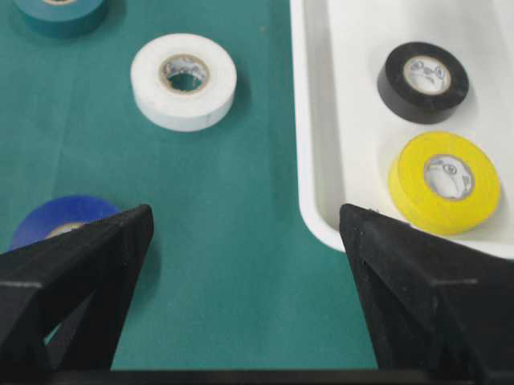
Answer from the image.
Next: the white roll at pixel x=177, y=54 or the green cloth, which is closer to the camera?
the green cloth
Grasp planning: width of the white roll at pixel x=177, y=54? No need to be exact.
around 73 millimetres
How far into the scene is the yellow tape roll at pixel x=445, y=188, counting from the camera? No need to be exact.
around 368 millimetres
